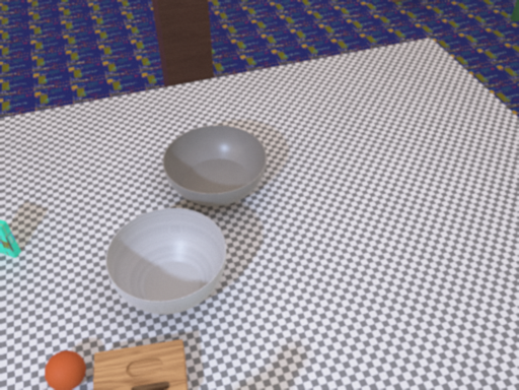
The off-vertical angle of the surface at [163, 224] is 18 degrees.
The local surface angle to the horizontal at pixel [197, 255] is 43 degrees.
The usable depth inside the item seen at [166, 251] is 67 mm.
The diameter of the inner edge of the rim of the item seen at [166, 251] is 146 mm.
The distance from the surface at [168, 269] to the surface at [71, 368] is 185 mm.
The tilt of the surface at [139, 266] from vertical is 46 degrees.
